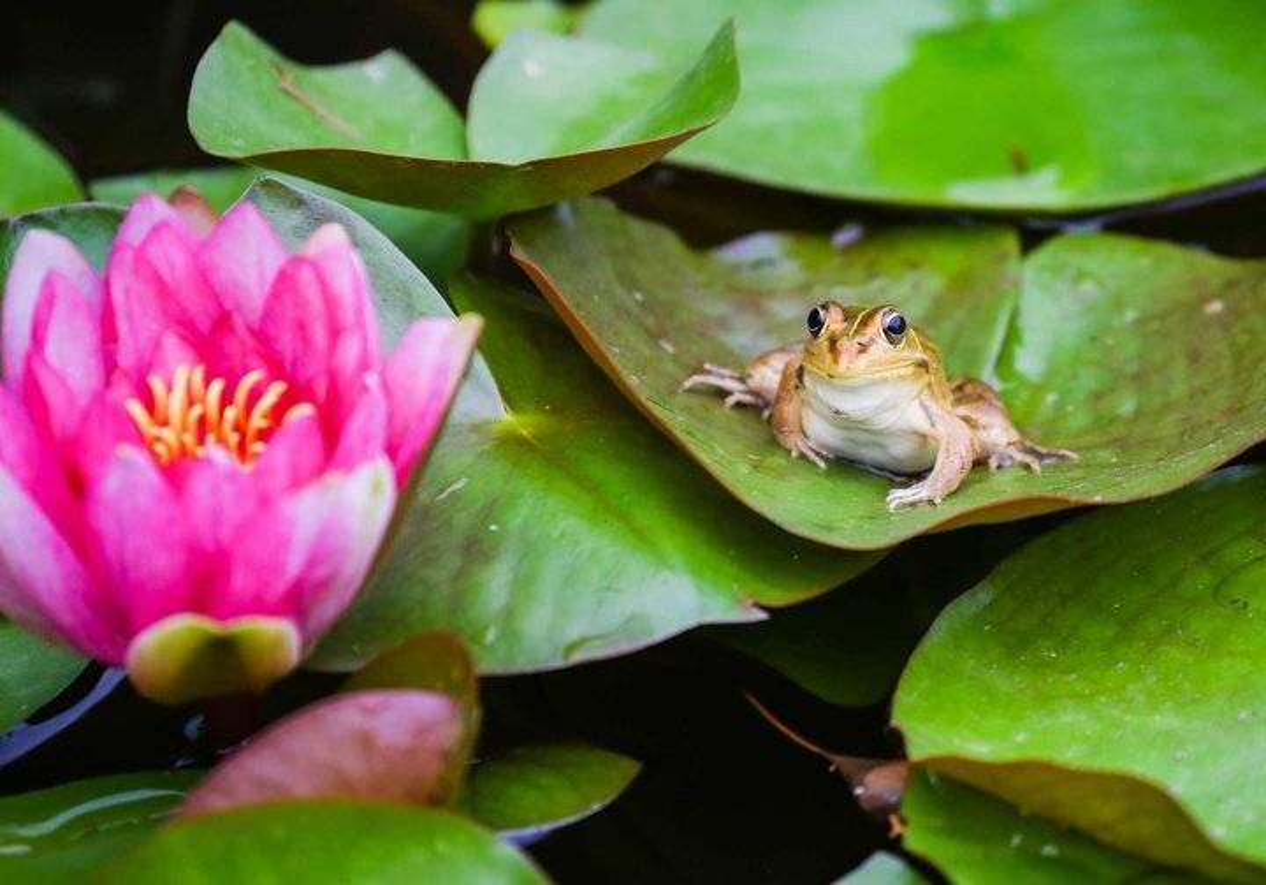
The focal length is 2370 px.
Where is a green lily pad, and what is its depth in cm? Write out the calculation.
Location: (563, 521)
Edges: (410, 500), (869, 563)
Apparent size = √((869 - 410)² + (563 - 500)²) = 463 px
Real size ≈ 7.1 cm
Depth = focal length · real size / apparent size = 2370 · 7.1 / 463 = 36.3 cm
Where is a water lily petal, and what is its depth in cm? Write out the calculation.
Location: (141, 539)
Edges: (118, 449), (160, 618)
Apparent size = √((160 - 118)² + (618 - 449)²) = 174 px
Real size ≈ 2.3 cm
Depth = focal length · real size / apparent size = 2370 · 2.3 / 174 = 31.3 cm
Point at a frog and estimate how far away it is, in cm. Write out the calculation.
Location: (878, 403)
Edges: (705, 365), (1071, 460)
Apparent size = √((1071 - 705)² + (460 - 365)²) = 378 px
Real size ≈ 6.3 cm
Depth = focal length · real size / apparent size = 2370 · 6.3 / 378 = 39.5 cm
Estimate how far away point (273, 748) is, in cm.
31.3
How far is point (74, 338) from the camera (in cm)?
33.4
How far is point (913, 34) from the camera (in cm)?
51.7
